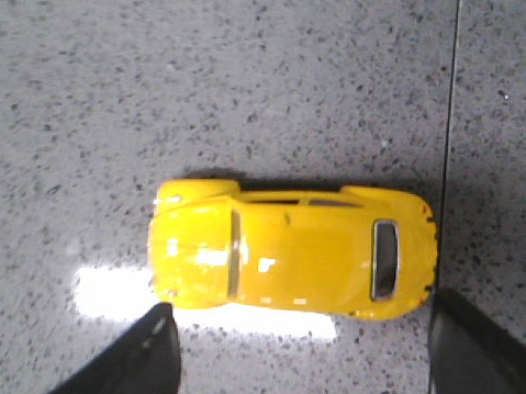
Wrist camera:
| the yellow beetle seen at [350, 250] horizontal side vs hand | Right. |
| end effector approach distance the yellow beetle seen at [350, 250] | 6 centimeters. |
